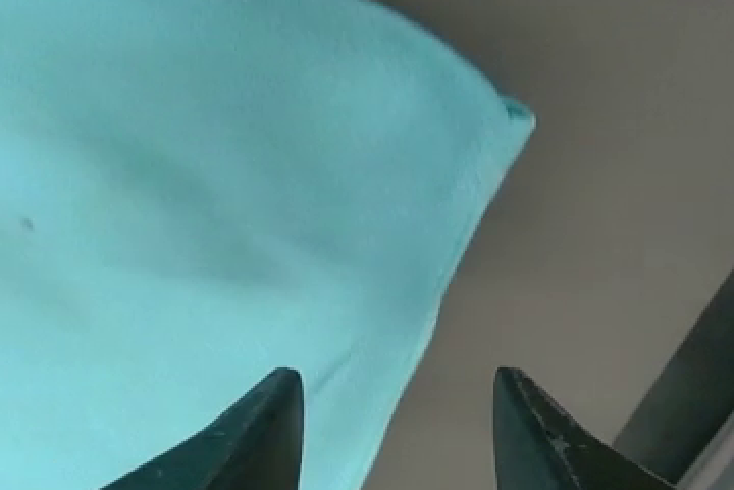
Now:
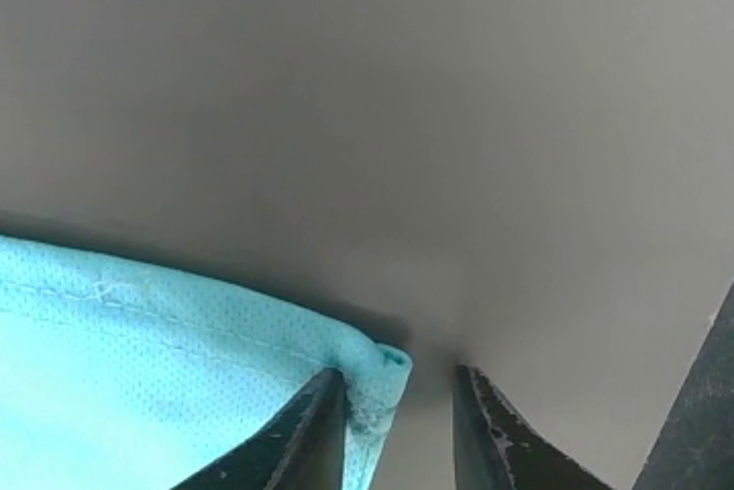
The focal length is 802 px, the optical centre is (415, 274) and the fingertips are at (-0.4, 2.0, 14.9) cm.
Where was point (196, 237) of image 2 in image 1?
out of view
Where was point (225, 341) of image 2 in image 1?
[348, 77]
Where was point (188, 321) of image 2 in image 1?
[315, 50]
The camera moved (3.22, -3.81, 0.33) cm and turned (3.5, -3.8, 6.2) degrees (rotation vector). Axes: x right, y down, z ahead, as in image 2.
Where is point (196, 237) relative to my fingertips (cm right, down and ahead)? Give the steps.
Same point in image 1: out of view, so can't triangulate
Depth by eye ≈ 13.6 cm
Right of the camera = (x − centre x) × depth / focal length = (196 − 415) × 13.6 / 802 = -3.7 cm
Down from the camera = (y − centre y) × depth / focal length = (237 − 274) × 13.6 / 802 = -0.6 cm
Offset = (right, down, depth) − fingertips = (-3.7, -0.6, 13.6) − (-0.4, 2.0, 14.9) = (-3.3, -2.6, -1.3) cm
Between the fingers? no
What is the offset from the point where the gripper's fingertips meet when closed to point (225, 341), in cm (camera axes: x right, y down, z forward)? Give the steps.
Same point in image 1: (348, 77)
Lens distortion: small
Without the rotation = (348, 77) rotated by (-3.5, 3.8, -6.2) degrees = (384, 134)
Shift in y = 134 − 341 = -207 px
Pixels from centre = 134 − 274 = -140 px
Depth = (focal length × move down − pixels from centre × move ahead) / shift = (802 × (-3.81) − (-140) × 0.33) / (-207) = (-3055.62 − (-46.2)) / (-207) = -3009.42 / (-207) = 14.5 cm
Right of the camera = (x − centre x) × depth / focal length = (225 − 415) × 14.5 / 802 = -3.4 cm
Down from the camera = (y − centre y) × depth / focal length = (341 − 274) × 14.5 / 802 = 1.2 cm
Offset = (right, down, depth) − fingertips = (-3.4, 1.2, 14.5) − (-0.4, 2.0, 14.9) = (-3.0, -0.8, -0.4) cm
Between the fingers? maybe
